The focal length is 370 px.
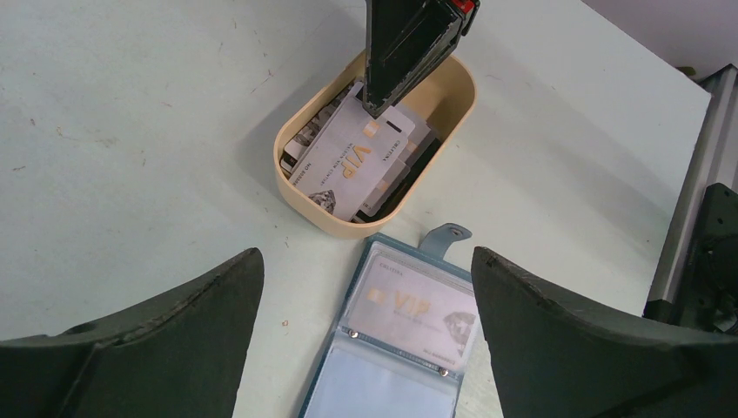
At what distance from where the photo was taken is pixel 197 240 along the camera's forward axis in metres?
0.267

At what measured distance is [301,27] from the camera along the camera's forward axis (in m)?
0.353

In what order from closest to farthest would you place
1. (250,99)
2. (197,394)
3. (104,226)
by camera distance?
1. (197,394)
2. (104,226)
3. (250,99)

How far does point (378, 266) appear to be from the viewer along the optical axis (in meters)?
0.270

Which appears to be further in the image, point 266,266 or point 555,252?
point 555,252

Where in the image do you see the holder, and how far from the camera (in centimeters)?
(365, 256), 28.1 centimeters

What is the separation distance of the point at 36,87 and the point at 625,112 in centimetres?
55.4

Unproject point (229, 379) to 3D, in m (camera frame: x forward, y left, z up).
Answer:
(0.113, 0.043, -0.051)

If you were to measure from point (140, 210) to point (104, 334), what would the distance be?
0.757ft

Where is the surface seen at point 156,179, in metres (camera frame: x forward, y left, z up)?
(0.274, 0.158, 0.022)

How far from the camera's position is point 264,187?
0.291m

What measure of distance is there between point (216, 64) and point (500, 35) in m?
0.300

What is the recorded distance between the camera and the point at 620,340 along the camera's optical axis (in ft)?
0.199

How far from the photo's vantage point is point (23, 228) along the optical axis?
0.245m

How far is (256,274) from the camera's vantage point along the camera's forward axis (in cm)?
13.8

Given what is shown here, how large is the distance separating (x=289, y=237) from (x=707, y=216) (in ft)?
1.351

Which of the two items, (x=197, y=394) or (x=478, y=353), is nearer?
(x=197, y=394)

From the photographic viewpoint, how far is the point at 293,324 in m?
0.262
